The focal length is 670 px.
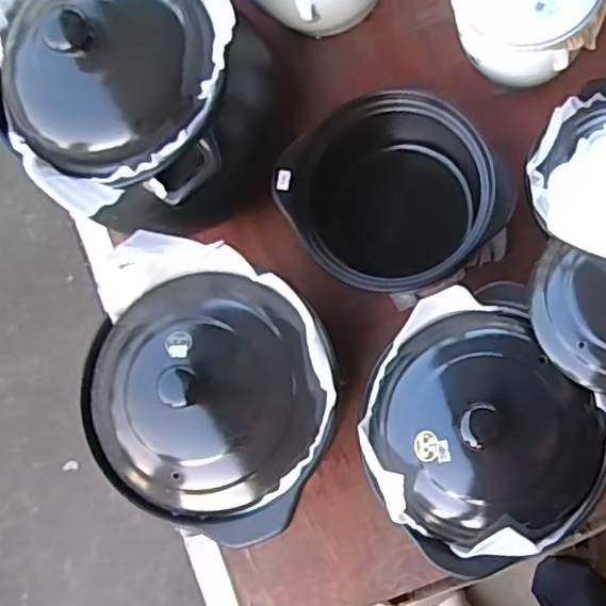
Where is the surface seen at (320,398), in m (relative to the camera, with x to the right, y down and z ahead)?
(0.020, 0.100, 0.695)

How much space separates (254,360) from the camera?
0.685m

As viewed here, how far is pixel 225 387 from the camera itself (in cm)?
67.4

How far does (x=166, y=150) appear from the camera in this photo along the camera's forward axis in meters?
0.718

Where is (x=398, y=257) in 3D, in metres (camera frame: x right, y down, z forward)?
(0.125, -0.057, 0.858)

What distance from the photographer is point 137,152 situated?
75.2 centimetres

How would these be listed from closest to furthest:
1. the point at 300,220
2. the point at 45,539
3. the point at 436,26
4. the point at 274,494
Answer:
the point at 274,494, the point at 300,220, the point at 436,26, the point at 45,539

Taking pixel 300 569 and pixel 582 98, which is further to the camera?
pixel 300 569

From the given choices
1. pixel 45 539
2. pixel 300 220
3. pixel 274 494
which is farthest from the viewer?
pixel 45 539

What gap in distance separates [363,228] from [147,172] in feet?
0.884

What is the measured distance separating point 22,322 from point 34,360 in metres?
0.082

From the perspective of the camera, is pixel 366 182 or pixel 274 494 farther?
pixel 366 182

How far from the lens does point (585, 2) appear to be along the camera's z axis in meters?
0.667

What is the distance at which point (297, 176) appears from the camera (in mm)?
764

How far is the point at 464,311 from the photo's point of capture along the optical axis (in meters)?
0.672

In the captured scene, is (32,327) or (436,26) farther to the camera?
(32,327)

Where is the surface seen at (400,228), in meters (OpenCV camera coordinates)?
(0.126, -0.091, 0.843)

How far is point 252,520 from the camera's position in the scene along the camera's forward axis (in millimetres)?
698

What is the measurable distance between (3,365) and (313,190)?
96.5cm

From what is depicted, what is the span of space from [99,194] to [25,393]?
92.9 cm

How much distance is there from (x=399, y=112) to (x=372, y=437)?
34.5 cm

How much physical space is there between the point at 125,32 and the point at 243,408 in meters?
0.398

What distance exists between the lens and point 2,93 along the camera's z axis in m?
0.797
